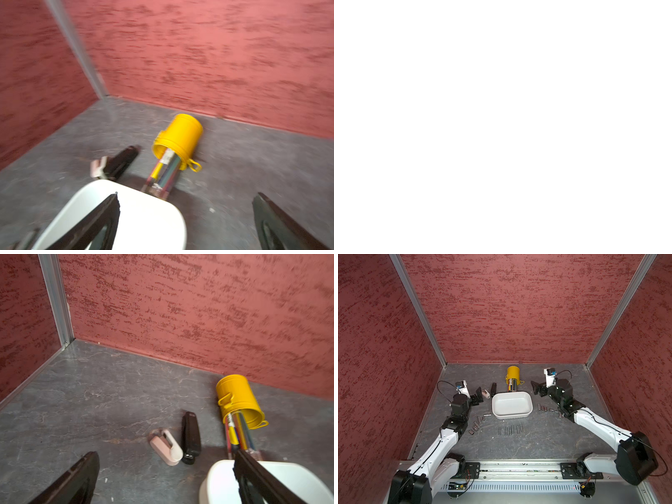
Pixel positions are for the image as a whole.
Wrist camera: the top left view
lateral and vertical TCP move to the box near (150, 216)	Left: 7.5 centimetres, then down: 22.5 centimetres
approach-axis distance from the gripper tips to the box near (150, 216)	13.0 centimetres
